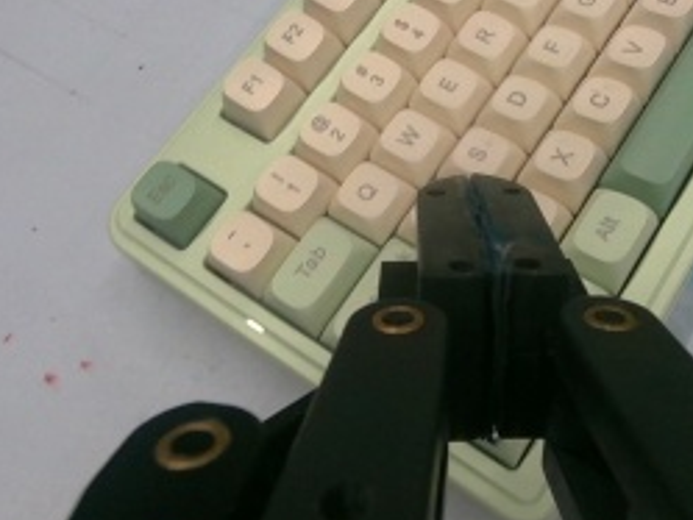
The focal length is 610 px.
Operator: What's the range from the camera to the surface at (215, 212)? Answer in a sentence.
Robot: The surface at (215, 212) is at a depth of 0.171 meters.
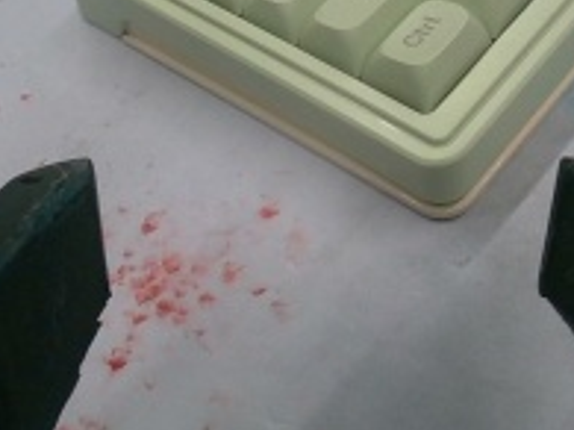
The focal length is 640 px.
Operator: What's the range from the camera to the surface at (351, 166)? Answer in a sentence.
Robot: The surface at (351, 166) is at a depth of 0.152 meters.
